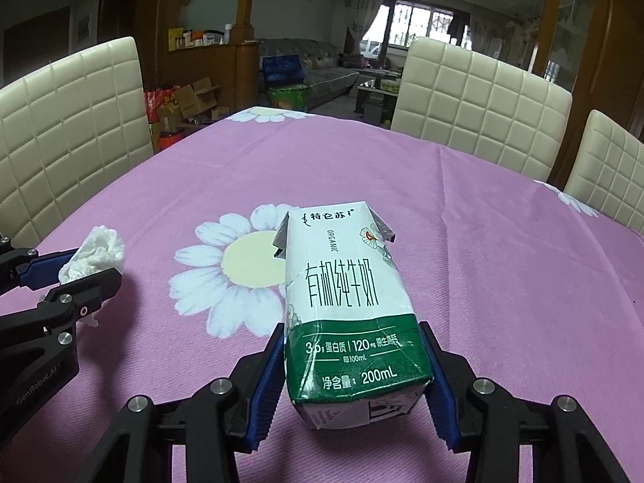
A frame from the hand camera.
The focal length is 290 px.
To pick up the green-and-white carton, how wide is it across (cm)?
About 4.6 centimeters
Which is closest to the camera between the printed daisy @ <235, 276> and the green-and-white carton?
The green-and-white carton
